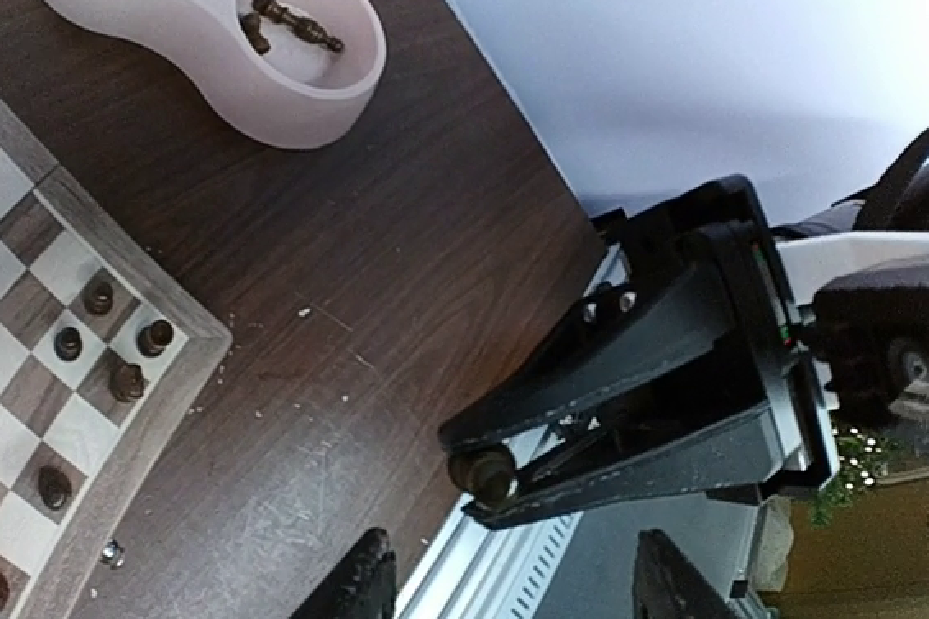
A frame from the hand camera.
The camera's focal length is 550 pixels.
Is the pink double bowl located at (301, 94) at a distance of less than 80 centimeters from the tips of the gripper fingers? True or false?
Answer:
True
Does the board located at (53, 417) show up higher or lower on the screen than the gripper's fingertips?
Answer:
Higher
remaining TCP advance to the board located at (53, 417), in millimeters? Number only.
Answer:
86
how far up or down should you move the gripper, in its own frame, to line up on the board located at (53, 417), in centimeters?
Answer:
down 6
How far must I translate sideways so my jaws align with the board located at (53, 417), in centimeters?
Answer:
left 22
